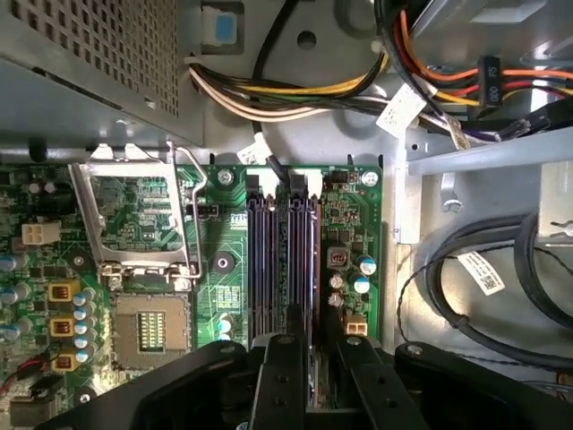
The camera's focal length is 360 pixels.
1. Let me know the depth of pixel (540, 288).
~0.166m
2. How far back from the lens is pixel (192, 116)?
~0.165m
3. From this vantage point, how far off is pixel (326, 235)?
~0.176m
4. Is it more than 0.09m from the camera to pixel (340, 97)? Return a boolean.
True
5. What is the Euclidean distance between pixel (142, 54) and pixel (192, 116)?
~0.055m
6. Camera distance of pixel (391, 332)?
~0.194m
